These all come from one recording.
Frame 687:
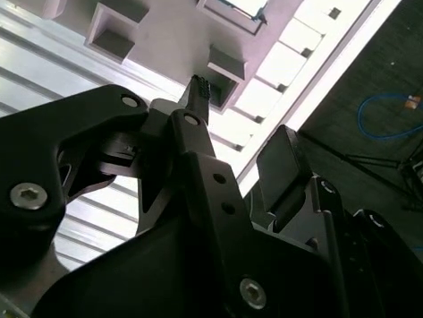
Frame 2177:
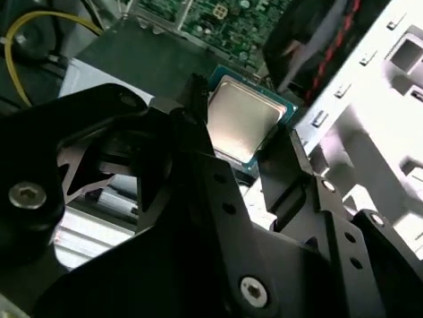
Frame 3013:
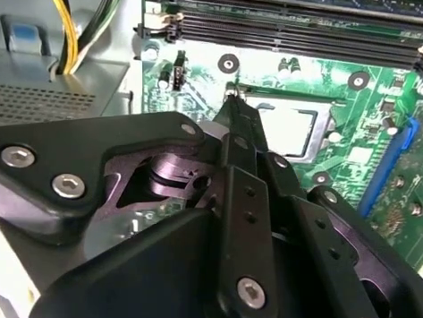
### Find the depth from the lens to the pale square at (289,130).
approx. 0.218 m

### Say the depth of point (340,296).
approx. 0.074 m

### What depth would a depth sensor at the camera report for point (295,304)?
approx. 0.078 m

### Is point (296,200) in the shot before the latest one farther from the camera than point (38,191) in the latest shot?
yes

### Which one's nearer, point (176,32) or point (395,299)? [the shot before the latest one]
point (395,299)

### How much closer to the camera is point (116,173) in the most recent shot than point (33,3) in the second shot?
0.239 m

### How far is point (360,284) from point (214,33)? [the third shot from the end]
approx. 0.261 m

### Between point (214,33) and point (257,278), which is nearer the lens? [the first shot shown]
point (257,278)

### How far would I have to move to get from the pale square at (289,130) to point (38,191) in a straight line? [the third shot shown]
approx. 0.172 m

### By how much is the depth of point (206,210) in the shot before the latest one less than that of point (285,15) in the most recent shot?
0.098 m

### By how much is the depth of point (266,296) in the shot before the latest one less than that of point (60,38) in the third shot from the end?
0.253 m

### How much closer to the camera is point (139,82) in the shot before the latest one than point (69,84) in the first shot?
0.119 m

